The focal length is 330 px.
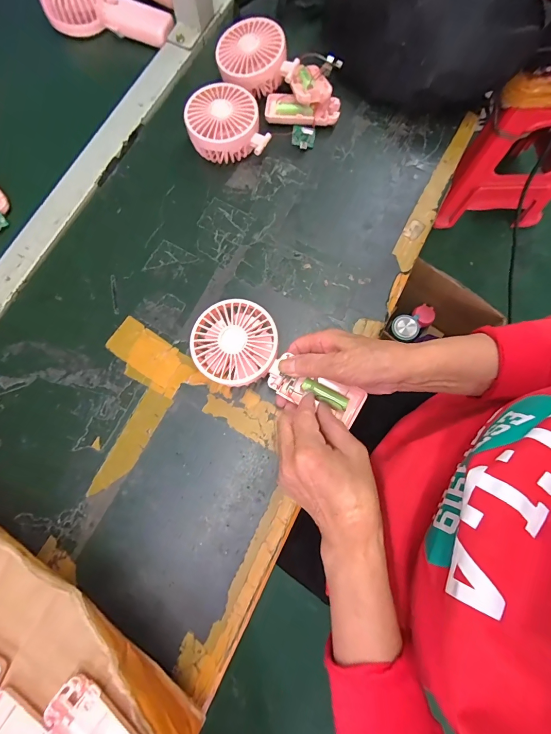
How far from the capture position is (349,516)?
254 millimetres

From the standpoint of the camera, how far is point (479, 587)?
0.182m

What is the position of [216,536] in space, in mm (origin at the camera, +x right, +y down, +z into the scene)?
(-59, 169, 332)

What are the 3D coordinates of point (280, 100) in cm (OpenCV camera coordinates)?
(0.7, -34.4, 43.1)

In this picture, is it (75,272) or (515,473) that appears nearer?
(515,473)

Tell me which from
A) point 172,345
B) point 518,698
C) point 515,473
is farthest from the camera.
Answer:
point 172,345

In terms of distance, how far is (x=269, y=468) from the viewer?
1.139 feet

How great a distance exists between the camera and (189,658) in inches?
12.08

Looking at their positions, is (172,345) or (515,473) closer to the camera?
(515,473)

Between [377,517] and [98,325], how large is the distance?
350 millimetres

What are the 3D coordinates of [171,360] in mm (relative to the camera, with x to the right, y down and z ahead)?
(-117, -7, 376)

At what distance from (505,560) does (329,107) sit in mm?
513

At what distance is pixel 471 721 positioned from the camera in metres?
0.162

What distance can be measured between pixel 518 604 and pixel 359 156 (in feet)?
1.560

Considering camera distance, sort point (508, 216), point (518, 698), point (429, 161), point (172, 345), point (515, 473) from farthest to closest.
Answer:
1. point (508, 216)
2. point (429, 161)
3. point (172, 345)
4. point (515, 473)
5. point (518, 698)

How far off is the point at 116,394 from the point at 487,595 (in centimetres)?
35.7

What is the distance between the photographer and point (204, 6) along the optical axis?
1.471ft

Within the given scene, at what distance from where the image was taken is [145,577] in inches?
12.81

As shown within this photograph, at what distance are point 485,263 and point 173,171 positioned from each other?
3.755ft

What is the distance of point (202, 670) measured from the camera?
0.303 metres

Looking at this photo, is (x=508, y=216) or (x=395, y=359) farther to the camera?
(x=508, y=216)

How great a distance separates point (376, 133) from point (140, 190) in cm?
31.7

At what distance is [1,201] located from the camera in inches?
16.04
